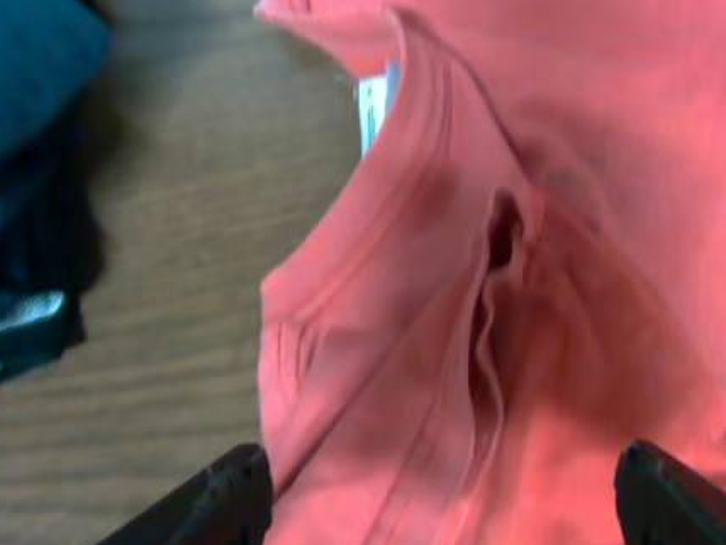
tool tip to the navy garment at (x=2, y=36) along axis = 10 cm
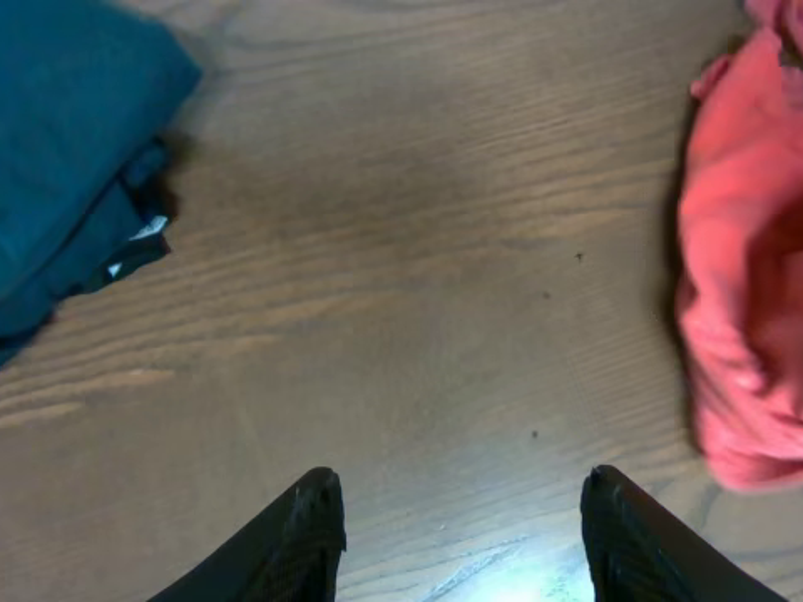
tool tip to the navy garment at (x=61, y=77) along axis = 26 cm
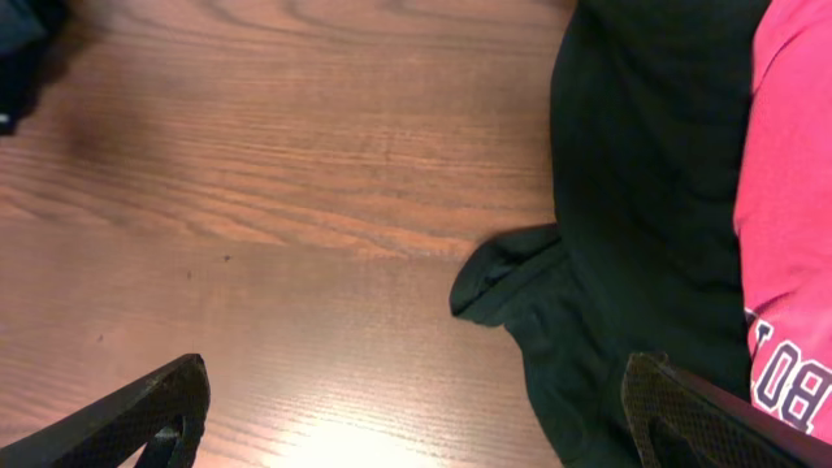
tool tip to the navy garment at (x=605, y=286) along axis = 20 cm
